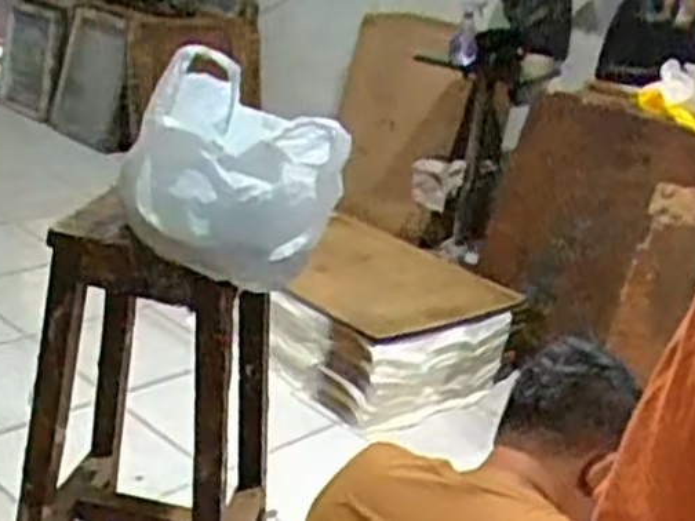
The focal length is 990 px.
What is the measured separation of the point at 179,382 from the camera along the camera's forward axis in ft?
8.236

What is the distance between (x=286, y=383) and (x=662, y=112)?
1.232m

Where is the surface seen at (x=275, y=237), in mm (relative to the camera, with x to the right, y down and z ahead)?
(-100, -31, 1363)

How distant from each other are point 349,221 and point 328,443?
71.9 centimetres

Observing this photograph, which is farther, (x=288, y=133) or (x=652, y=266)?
(x=652, y=266)

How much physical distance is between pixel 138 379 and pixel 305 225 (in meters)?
1.394

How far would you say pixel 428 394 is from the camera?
2.583 meters

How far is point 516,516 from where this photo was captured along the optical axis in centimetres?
123.4

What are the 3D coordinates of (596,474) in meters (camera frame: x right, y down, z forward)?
(0.317, 0.273, 1.271)

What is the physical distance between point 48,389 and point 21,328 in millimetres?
1274

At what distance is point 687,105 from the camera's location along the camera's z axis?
2622 mm

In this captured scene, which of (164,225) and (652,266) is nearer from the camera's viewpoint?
(164,225)

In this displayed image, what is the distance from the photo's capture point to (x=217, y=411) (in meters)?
1.648

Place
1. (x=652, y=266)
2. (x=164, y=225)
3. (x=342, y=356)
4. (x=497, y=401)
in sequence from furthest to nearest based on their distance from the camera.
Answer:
(x=497, y=401)
(x=342, y=356)
(x=652, y=266)
(x=164, y=225)

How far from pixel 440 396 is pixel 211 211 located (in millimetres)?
1473

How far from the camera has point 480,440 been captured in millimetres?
2808

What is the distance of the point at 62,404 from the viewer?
1546mm

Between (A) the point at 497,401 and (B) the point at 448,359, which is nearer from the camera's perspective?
(B) the point at 448,359

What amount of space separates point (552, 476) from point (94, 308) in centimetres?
133.5

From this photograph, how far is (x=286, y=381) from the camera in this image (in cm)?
245.8

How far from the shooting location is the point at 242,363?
1694 millimetres

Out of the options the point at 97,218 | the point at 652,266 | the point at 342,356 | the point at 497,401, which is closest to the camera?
the point at 97,218

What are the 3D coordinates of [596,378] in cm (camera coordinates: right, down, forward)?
(32.9, 15.6, 131.9)
